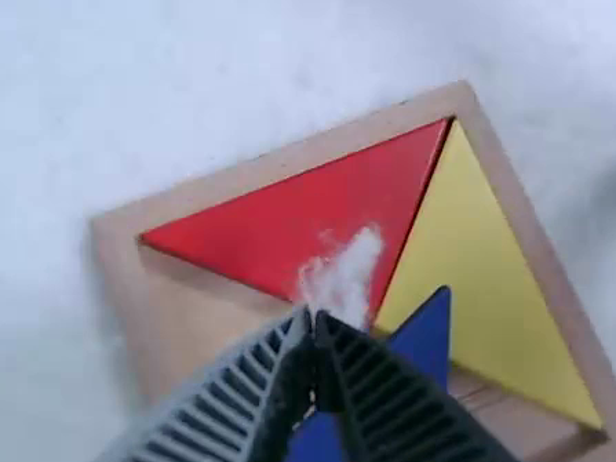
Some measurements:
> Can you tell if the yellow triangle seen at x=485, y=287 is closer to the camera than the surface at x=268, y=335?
no
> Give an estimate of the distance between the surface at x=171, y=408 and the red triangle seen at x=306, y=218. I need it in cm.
~9.5cm
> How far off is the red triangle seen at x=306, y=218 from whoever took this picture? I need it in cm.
~18.5cm
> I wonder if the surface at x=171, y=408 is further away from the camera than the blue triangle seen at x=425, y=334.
no
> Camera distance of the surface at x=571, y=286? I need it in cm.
~18.2cm
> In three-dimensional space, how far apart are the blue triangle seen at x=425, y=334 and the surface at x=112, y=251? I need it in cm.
~9.3cm
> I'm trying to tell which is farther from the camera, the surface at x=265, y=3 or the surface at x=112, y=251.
the surface at x=265, y=3
